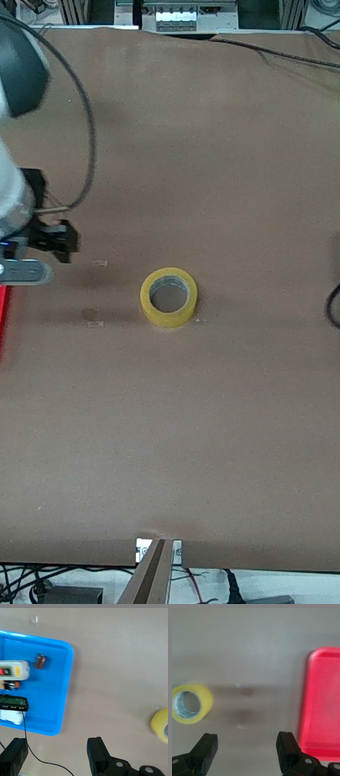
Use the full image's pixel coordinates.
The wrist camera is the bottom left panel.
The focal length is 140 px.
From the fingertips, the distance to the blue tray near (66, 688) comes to 0.28 m.
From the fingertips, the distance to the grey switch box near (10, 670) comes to 0.32 m.
